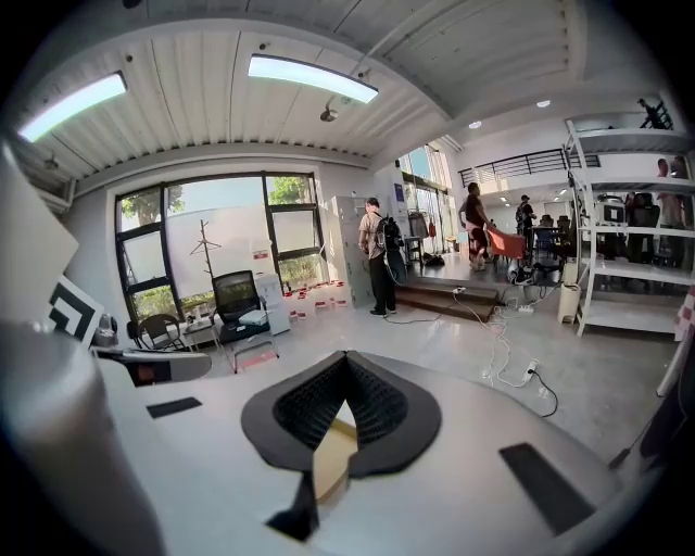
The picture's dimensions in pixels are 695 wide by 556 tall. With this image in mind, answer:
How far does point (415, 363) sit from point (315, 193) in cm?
298.9

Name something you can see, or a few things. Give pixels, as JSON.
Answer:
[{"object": "ribbed ceiling", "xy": [196, 130]}]

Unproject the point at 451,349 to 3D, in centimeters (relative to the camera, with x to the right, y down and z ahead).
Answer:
(92.1, 67.0, 125.5)

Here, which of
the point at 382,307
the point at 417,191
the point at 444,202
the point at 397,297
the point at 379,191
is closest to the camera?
the point at 382,307

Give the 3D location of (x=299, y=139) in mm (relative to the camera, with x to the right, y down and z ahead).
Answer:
(-778, -2121, 2069)

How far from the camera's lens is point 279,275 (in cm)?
256.1

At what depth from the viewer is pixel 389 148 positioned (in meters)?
2.536

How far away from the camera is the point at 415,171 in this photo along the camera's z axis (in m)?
4.180

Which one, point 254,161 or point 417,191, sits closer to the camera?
point 254,161

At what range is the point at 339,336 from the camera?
6.020 feet

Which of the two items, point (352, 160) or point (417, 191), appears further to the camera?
point (417, 191)

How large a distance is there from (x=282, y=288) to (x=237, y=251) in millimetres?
916

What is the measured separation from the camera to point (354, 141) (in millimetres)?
2383

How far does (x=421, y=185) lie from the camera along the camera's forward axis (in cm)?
430.8

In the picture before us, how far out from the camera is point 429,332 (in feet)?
5.209

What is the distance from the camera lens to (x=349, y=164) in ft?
9.235

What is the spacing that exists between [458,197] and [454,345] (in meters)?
5.382

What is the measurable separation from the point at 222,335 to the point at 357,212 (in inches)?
94.15
